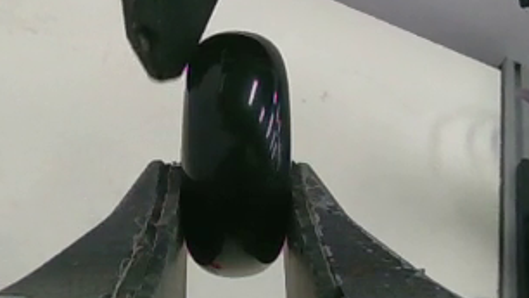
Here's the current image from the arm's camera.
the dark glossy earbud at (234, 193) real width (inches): 0.8
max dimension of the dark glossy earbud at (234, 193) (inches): 1.8
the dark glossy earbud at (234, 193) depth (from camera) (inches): 4.6
